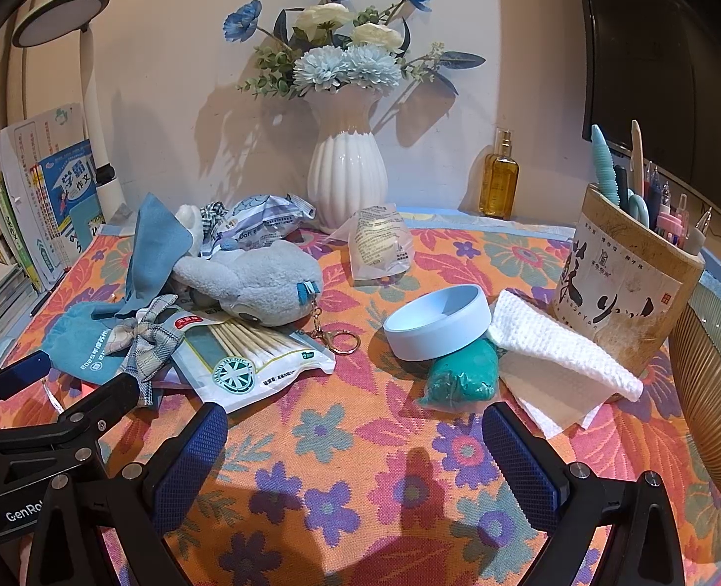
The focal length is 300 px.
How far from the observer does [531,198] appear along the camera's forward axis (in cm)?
41.9

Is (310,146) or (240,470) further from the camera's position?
(310,146)

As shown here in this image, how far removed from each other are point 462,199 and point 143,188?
1.769ft

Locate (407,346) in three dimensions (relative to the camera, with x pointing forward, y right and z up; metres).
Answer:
(0.166, 0.026, -0.029)

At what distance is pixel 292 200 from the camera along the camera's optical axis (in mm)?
323

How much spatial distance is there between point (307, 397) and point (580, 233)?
0.638 ft

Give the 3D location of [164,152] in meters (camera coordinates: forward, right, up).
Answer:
(0.388, -0.319, 0.241)

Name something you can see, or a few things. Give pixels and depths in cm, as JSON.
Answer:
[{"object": "table", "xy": [350, 525], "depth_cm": 10.9}]

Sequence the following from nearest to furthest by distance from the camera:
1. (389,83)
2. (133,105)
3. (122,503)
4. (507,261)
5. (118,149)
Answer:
1. (122,503)
2. (389,83)
3. (507,261)
4. (133,105)
5. (118,149)

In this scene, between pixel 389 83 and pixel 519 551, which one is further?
pixel 389 83

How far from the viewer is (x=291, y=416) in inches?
6.28

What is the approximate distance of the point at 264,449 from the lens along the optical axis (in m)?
0.14

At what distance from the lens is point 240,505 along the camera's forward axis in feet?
0.37

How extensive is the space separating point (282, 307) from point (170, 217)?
104 millimetres

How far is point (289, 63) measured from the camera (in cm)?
27.7

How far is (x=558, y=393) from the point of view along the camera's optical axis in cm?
14.8

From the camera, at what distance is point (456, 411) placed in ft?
0.48

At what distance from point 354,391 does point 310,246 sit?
7.43 inches
